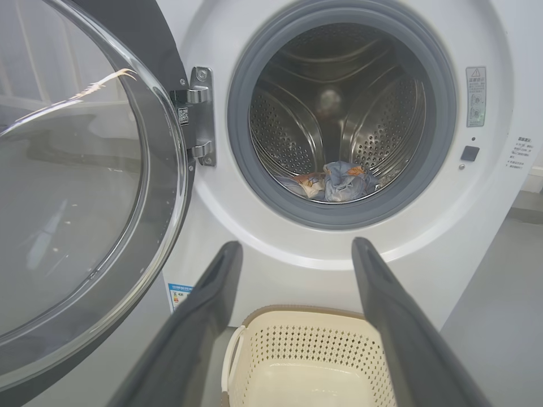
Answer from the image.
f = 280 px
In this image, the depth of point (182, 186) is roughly 26.6 cm.
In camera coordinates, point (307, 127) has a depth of 66.3 cm.
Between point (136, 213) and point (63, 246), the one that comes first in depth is point (63, 246).
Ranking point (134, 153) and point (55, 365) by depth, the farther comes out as point (134, 153).
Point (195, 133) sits 36.5 cm from the camera.
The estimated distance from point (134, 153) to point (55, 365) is 17.6 cm.
